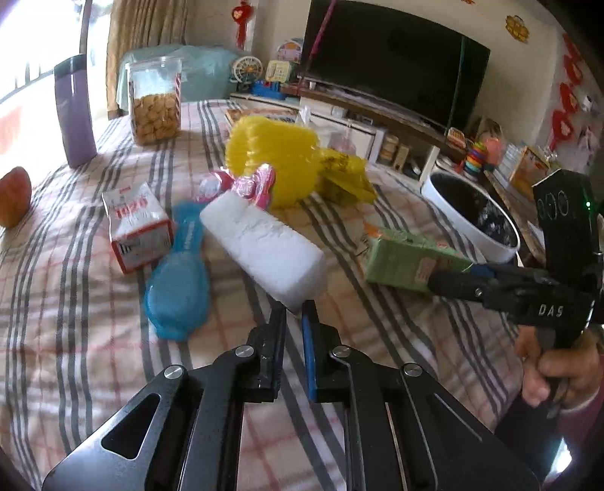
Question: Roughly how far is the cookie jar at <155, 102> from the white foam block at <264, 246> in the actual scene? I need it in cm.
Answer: Around 34.4 cm

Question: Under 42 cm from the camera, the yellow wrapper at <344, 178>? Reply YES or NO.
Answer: YES

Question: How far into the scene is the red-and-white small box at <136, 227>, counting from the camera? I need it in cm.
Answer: Around 13.3 cm

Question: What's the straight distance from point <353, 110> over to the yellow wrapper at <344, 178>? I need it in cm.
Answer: Around 133.1 cm

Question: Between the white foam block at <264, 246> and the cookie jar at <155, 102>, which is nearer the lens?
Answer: The white foam block

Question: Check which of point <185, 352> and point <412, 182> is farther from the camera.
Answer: Point <412, 182>

